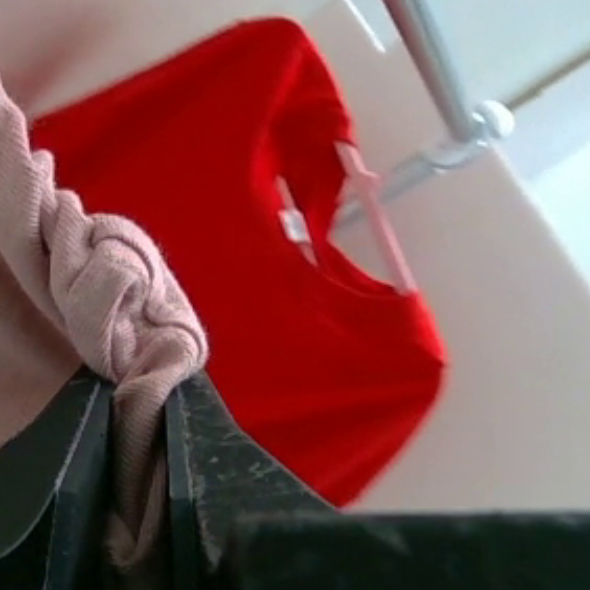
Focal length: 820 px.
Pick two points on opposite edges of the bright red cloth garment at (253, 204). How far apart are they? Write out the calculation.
Real size ≈ 34.8 cm
Edges: (152, 69), (418, 424)
Size in pixels = √((418 - 152)² + (424 - 69)²) = 444 px
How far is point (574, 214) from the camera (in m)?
1.833
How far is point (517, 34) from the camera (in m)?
1.206
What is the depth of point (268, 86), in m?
0.627
